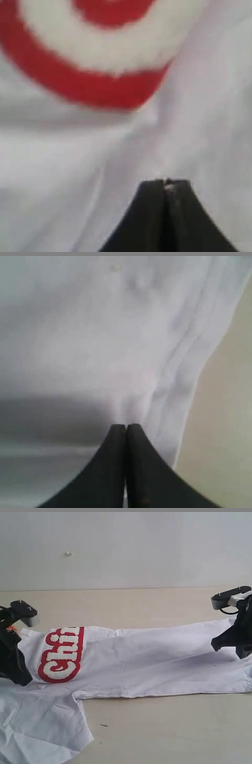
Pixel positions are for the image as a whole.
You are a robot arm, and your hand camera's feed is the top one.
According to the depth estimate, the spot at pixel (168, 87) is eighteen centimetres from the camera.
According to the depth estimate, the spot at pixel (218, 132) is eighteen centimetres from the camera.
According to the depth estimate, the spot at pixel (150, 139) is eighteen centimetres from the camera.
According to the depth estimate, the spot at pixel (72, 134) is eighteen centimetres from the camera.
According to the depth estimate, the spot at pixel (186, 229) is nine centimetres from the camera.
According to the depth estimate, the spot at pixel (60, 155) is eighteen centimetres from the camera.
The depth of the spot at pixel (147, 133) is eighteen centimetres.
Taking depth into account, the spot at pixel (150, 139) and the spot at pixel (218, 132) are three centimetres apart.
